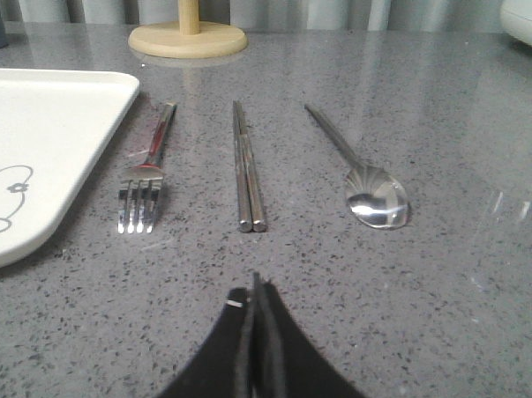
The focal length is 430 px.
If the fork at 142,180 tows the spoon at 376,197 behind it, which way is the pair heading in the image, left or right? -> left
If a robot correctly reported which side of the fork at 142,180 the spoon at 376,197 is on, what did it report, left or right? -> right
